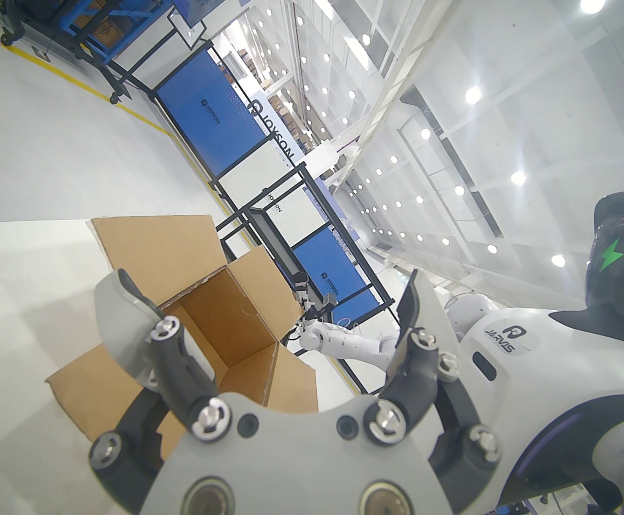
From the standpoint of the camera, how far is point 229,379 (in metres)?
0.529

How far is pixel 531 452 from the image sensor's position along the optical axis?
295 mm

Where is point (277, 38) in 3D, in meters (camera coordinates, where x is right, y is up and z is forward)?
(-0.454, 4.909, 4.887)

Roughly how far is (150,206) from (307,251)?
197.3 centimetres

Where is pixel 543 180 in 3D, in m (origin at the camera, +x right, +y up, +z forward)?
(4.167, 1.384, 3.663)

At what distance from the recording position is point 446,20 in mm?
3452

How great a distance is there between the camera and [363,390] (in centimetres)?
322.6

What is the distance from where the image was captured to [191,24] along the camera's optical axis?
2.024m

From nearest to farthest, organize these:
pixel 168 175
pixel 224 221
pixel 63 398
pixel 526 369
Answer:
pixel 63 398 → pixel 526 369 → pixel 224 221 → pixel 168 175

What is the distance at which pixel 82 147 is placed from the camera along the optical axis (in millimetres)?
1439

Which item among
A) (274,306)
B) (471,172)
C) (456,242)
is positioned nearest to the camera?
(274,306)

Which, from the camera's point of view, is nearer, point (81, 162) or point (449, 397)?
point (449, 397)

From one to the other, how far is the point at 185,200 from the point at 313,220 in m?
1.591

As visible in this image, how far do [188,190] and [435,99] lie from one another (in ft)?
16.380

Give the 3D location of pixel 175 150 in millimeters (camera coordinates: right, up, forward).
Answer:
(-1511, 1359, 2806)

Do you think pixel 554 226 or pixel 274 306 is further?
pixel 554 226

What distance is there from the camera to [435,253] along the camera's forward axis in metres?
6.670

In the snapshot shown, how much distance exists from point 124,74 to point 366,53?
4332mm

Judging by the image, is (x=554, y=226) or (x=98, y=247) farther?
(x=554, y=226)

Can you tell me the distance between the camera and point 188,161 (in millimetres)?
2990

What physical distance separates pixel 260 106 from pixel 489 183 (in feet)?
15.015

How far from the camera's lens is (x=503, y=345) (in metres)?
0.378

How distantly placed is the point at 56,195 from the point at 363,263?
158.4cm
